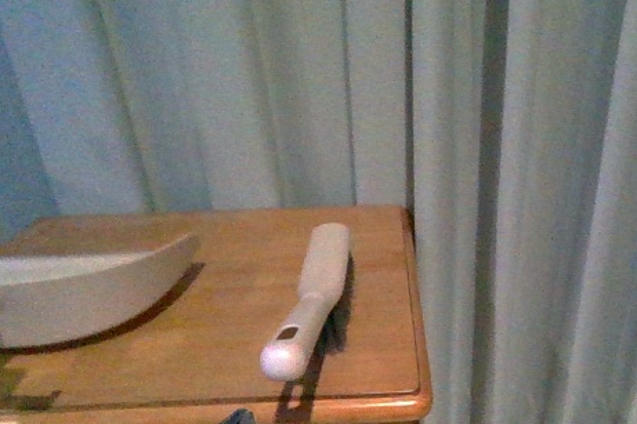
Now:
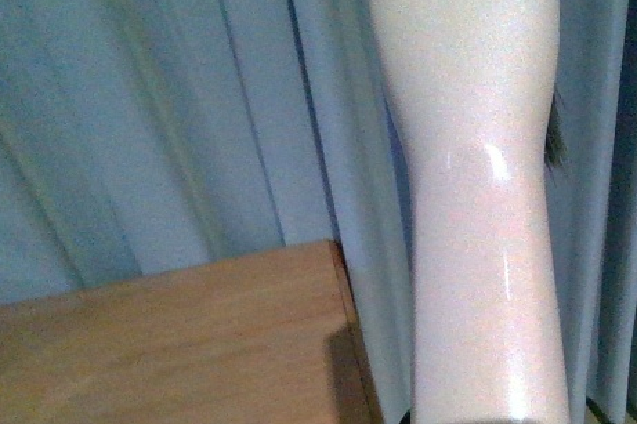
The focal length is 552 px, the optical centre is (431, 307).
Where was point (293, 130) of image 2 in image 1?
[386, 84]
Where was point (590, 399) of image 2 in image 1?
out of view
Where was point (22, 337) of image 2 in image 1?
[86, 243]
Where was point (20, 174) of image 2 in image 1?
[118, 86]
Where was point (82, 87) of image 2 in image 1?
[192, 5]
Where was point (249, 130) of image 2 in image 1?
[343, 78]
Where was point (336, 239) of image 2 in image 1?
[408, 208]
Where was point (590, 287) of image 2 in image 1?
out of view
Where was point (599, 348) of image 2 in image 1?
out of view
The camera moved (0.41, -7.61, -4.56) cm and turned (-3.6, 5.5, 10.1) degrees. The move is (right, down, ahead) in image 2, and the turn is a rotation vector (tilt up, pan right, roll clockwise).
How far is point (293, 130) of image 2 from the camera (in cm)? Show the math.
Same point in image 1: (386, 84)
Lens distortion: small
With the camera's turn undone = (386, 84) rotated by (3.6, -5.5, -10.1) degrees = (287, 55)
Parallax in y = 55 - 130 = -75 px
Pixels from centre = 55 - 307 = -252 px
Depth = (focal length * move down - pixels from centre * move ahead) / parallax = (552 * (-7.61) - (-252) * (-4.56)) / (-75) = (-4200.72 - 1149.12) / (-75) = -5349.84 / (-75) = 71.3 cm
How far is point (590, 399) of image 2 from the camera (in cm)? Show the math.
Same point in image 1: out of view, so can't triangulate
Estimated depth ~ 124.1 cm
